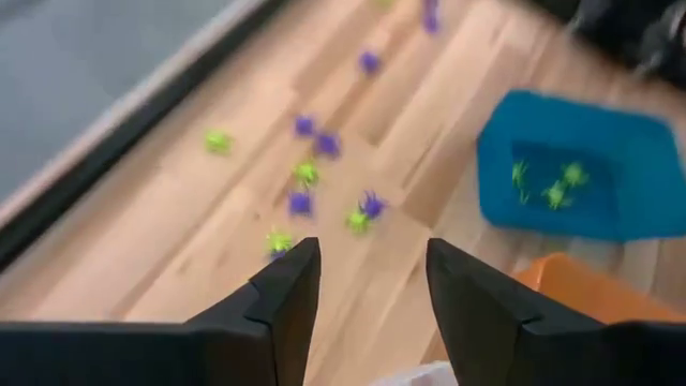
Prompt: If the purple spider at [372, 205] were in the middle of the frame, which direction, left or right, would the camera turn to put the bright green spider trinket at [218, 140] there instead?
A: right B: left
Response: B

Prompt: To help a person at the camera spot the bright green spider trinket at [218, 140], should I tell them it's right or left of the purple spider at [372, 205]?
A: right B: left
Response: B

